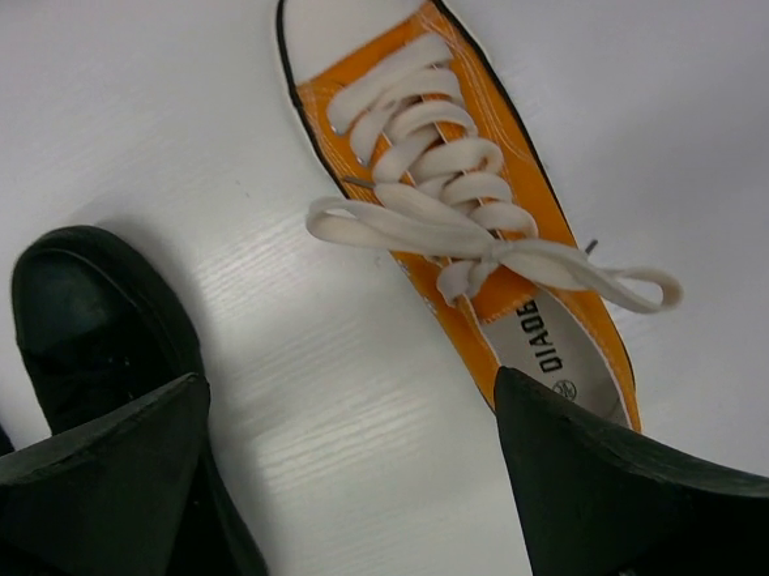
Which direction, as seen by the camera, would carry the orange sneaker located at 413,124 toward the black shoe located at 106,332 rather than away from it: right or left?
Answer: left
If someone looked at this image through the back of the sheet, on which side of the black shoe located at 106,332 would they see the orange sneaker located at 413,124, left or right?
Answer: left
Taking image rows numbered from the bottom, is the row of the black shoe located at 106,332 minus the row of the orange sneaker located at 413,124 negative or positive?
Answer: negative
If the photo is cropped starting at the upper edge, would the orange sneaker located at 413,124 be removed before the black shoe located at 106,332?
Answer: yes
